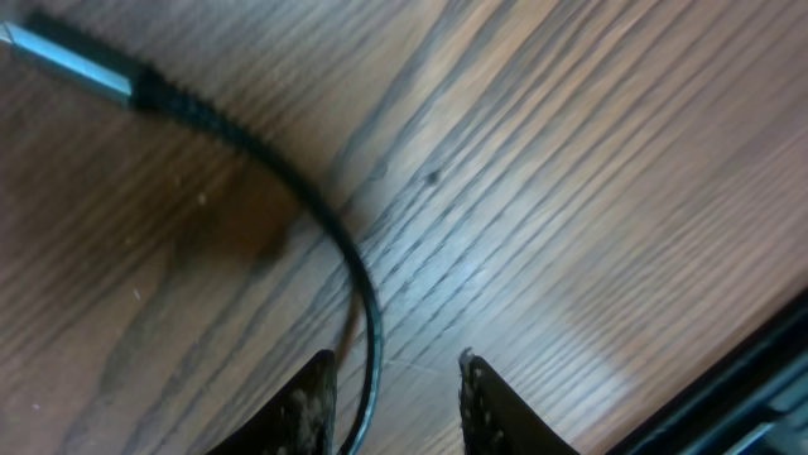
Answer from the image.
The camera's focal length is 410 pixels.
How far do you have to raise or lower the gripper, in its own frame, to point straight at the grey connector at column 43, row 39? up by 7.0 cm
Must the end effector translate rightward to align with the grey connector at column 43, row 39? no
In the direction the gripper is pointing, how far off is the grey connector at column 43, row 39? 2.4 cm
